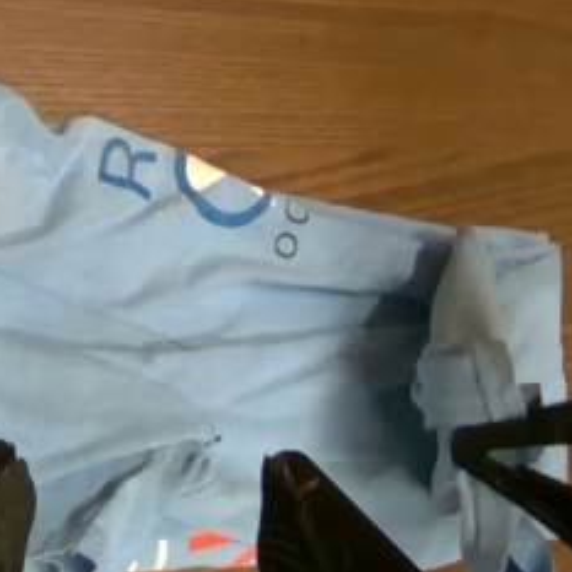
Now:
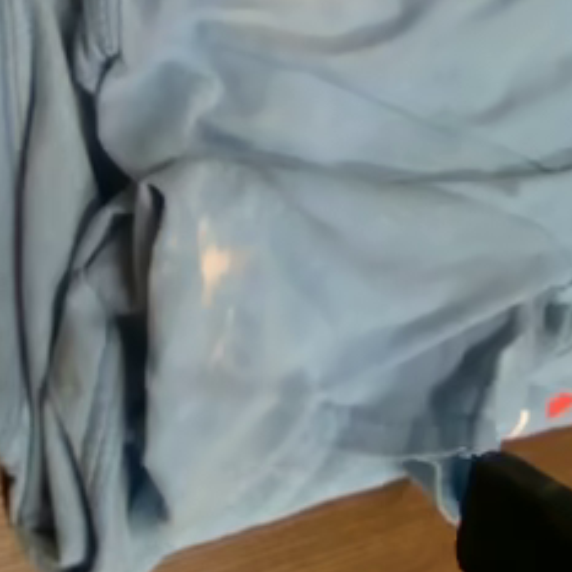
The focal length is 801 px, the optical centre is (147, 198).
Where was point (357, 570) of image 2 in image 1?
out of view
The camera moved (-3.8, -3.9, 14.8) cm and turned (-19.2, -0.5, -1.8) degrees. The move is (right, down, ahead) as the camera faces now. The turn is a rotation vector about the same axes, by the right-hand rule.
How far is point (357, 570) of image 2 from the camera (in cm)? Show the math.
In image 1: out of view, so can't triangulate
Depth by eye ≈ 30.0 cm
